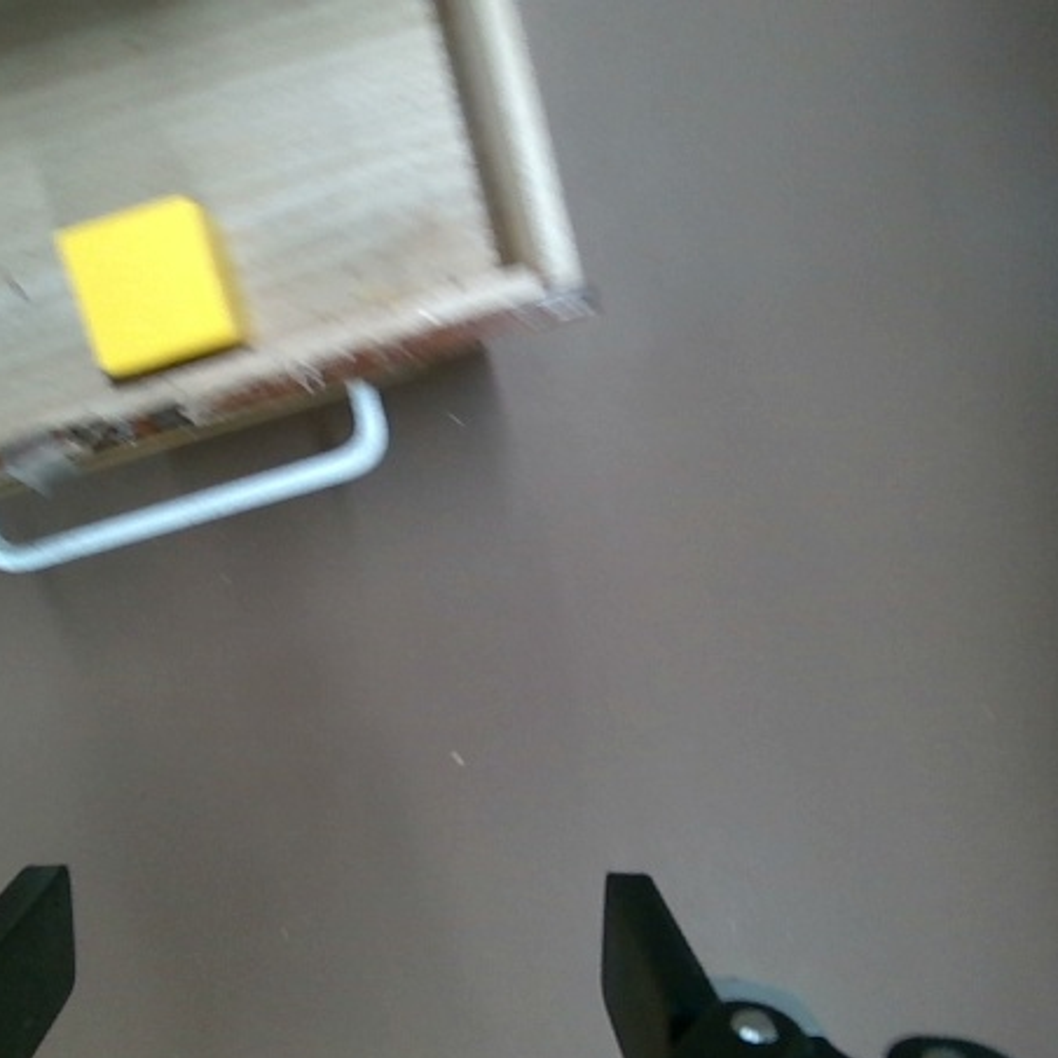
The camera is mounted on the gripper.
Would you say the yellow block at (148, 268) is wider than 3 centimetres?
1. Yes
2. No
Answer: 1
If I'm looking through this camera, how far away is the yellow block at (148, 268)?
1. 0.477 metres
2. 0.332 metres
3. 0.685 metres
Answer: 2
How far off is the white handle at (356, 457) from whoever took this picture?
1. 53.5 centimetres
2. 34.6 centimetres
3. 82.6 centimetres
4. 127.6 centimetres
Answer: 2
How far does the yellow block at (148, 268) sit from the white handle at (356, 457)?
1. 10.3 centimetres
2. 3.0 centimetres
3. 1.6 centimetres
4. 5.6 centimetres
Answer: 1
